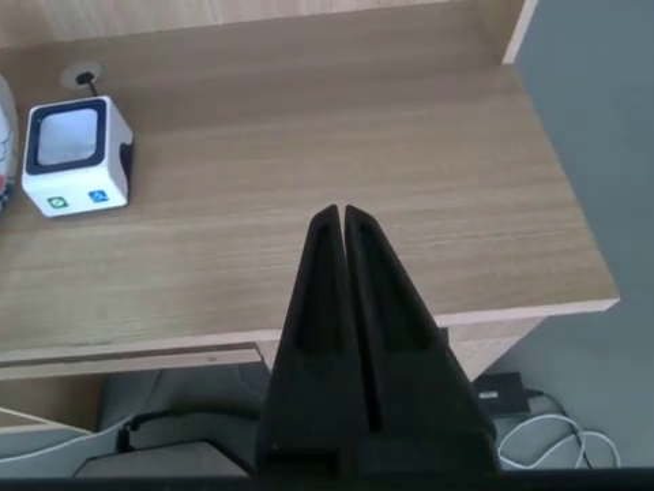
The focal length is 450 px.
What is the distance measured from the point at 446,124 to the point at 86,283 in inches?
16.58

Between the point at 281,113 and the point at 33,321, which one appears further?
the point at 281,113

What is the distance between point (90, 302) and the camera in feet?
1.33

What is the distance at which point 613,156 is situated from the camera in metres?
1.40

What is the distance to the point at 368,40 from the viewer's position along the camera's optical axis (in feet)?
1.94

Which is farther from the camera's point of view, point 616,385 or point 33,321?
point 616,385

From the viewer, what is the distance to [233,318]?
15.92 inches

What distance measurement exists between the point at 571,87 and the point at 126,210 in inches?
61.84

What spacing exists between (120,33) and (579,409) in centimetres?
116.4

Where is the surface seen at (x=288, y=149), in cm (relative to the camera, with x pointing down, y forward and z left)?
(-10.8, 49.9, 4.4)

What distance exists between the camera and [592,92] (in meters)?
1.53

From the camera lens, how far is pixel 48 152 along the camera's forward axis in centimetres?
44.6

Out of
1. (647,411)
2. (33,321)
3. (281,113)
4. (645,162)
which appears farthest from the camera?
(645,162)

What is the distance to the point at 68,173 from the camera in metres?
0.43

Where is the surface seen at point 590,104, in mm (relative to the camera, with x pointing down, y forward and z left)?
(-464, 1505, -864)

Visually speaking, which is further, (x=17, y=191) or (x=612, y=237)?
(x=612, y=237)

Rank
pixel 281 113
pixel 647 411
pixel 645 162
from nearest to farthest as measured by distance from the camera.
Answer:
pixel 281 113
pixel 647 411
pixel 645 162

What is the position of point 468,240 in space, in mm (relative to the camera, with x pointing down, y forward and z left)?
(-5, 456, -141)

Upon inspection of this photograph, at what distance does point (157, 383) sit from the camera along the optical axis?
1035 millimetres

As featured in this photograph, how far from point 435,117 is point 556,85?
4.128ft

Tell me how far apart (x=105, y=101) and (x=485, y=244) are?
428mm

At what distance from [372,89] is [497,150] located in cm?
16.4

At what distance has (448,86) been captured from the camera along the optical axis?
55.0 cm
